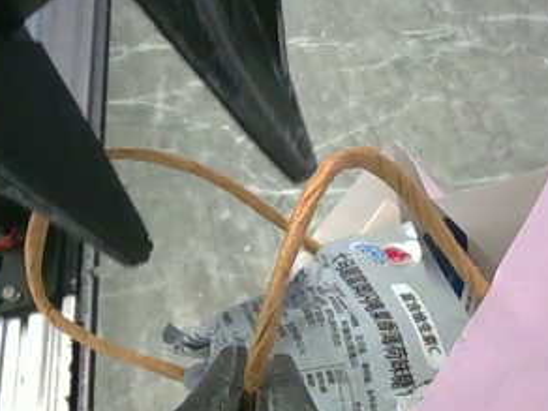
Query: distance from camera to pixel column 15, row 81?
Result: Roughly 0.198 meters from the viewpoint.
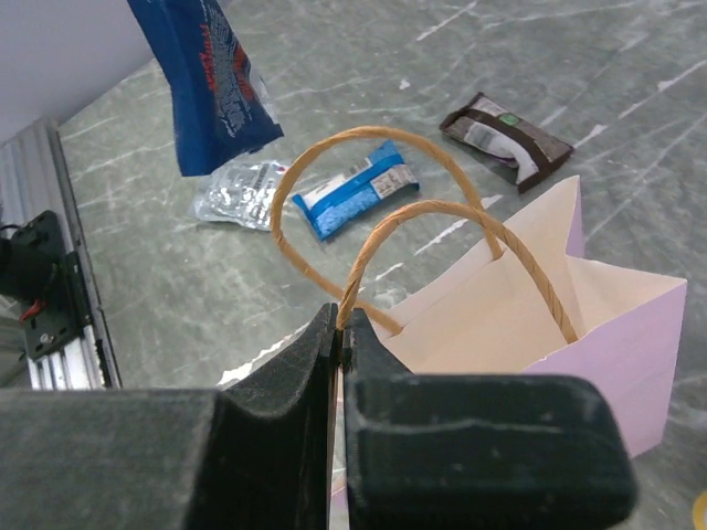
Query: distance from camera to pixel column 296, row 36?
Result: Roughly 0.569 meters from the viewpoint.
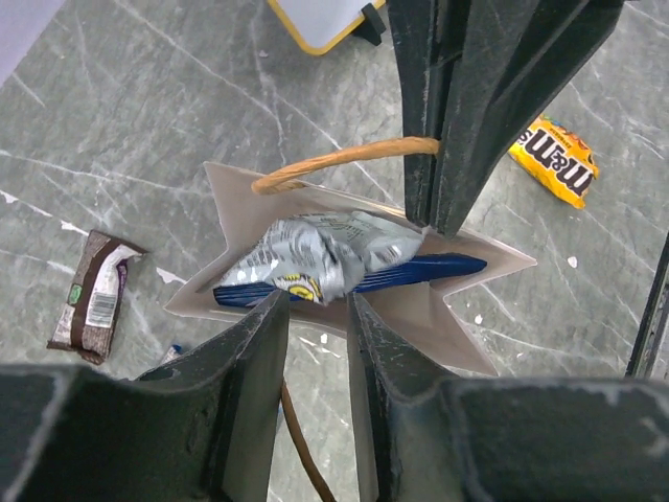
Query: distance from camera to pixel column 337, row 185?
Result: Roughly 0.410 meters from the viewpoint.
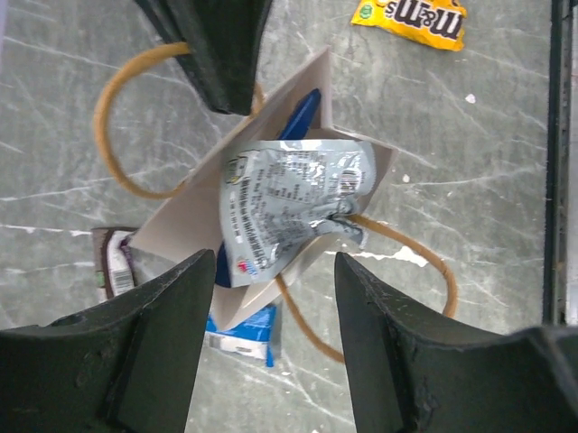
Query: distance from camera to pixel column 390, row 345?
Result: Roughly 0.078 meters from the viewpoint.
